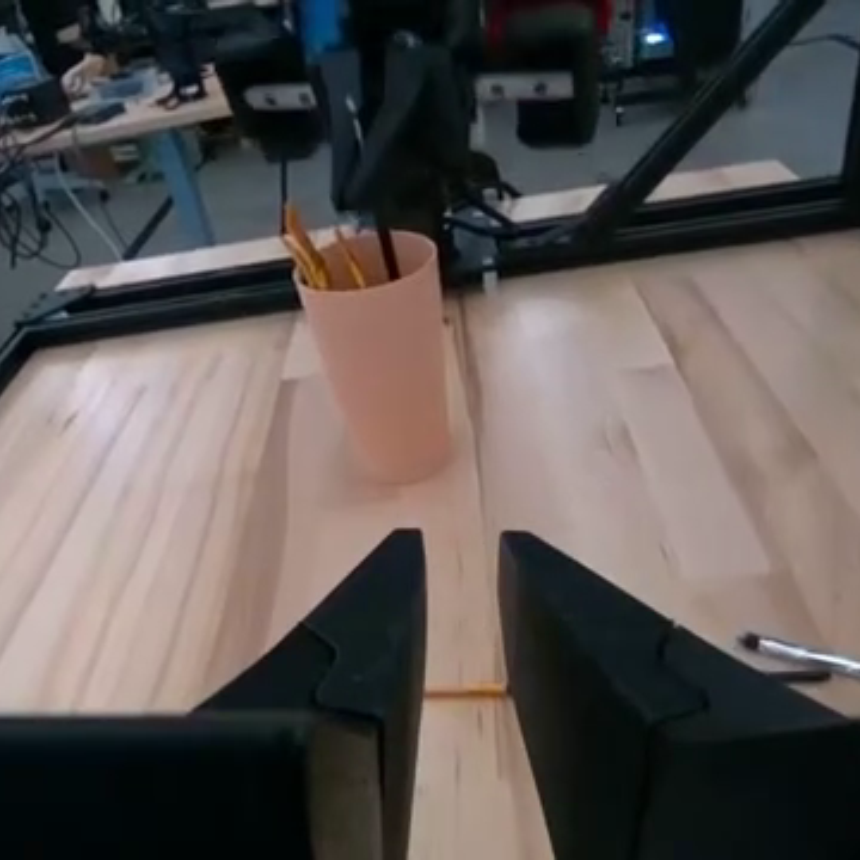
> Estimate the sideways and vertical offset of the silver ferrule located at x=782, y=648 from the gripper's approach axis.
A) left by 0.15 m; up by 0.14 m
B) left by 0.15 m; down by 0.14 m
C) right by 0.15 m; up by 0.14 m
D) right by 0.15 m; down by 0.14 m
D
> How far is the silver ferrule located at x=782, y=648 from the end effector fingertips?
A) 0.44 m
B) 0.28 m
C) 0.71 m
B
